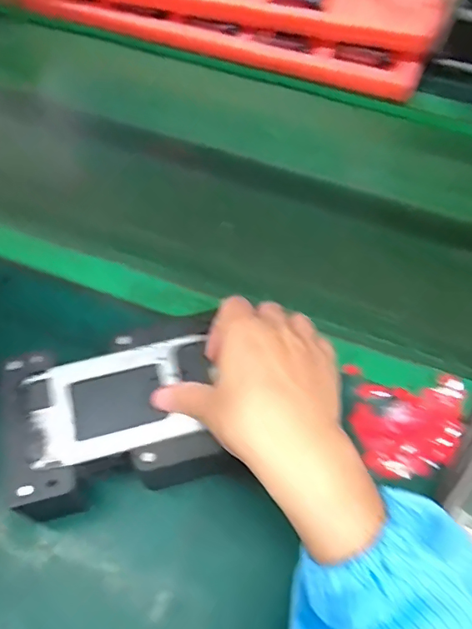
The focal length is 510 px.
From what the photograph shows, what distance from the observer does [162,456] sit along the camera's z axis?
1.139ft

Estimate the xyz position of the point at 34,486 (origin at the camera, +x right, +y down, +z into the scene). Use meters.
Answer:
(-0.133, 0.114, 0.330)

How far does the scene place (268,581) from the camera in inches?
14.07

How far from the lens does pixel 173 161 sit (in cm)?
59.0

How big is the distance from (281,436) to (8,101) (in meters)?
0.618

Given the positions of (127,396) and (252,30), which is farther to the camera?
(252,30)

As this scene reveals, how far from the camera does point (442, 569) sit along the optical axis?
24.5 cm

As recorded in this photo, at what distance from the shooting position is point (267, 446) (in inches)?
10.91

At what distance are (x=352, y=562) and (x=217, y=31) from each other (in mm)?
698

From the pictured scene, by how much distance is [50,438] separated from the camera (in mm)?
350

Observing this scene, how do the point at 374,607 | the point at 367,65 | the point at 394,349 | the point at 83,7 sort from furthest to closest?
1. the point at 83,7
2. the point at 367,65
3. the point at 394,349
4. the point at 374,607

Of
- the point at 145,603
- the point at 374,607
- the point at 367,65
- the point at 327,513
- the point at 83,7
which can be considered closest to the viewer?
the point at 374,607

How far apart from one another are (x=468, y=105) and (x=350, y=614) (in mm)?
648

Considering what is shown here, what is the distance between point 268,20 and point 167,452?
60.4 cm

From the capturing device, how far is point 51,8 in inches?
29.07

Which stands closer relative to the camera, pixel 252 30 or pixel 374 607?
pixel 374 607

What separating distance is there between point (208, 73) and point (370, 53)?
21.8 centimetres

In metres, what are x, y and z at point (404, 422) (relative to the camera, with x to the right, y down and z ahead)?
(0.137, 0.089, 0.418)

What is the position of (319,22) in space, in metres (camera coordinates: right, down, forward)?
(0.110, -0.385, 0.679)

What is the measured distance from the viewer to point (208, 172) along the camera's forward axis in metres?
0.588

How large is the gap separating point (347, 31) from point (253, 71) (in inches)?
5.20

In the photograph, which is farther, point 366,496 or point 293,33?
point 293,33

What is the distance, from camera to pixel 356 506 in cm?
26.2
